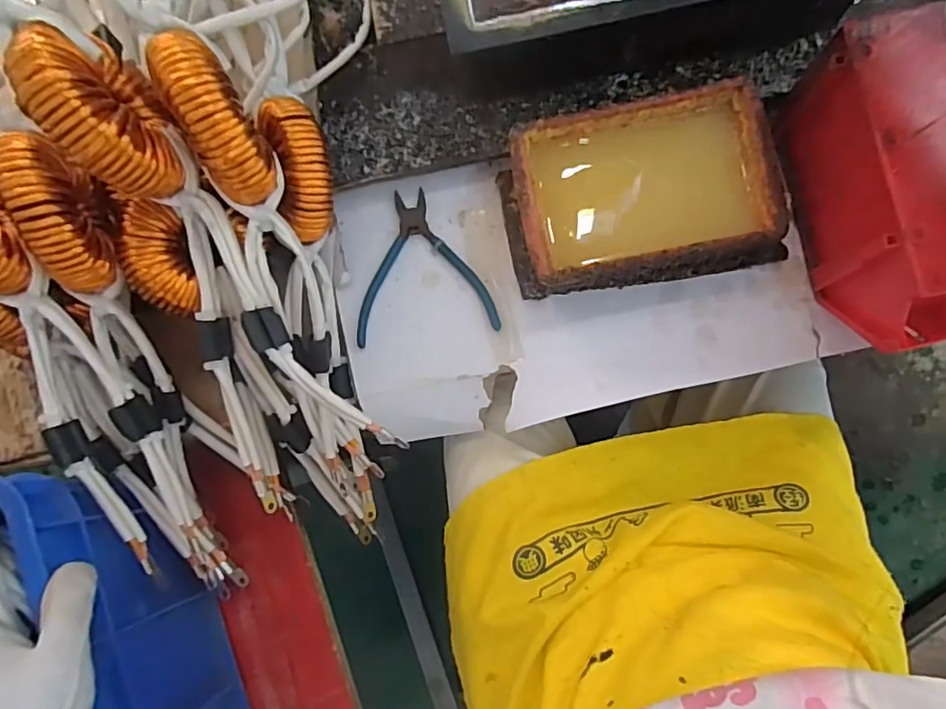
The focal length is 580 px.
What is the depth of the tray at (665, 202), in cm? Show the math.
Edge pixels: (506, 225), (780, 166)
Physical size parallel to the image plane ≈ 23.4 cm
Size in pixels = sqrt((780 - 506)^2 + (225 - 166)^2) = 280 px
Distance = focal length * physical size / size in pixels = 580 * 23.4 / 280 = 48.5 cm
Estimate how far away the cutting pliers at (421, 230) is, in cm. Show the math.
Edge pixels: (395, 191), (498, 333)
Physical size parallel to the image plane ≈ 15.7 cm
Size in pixels = sqrt((498 - 395)^2 + (333 - 191)^2) = 175 px
Distance = focal length * physical size / size in pixels = 580 * 15.7 / 175 = 52.0 cm
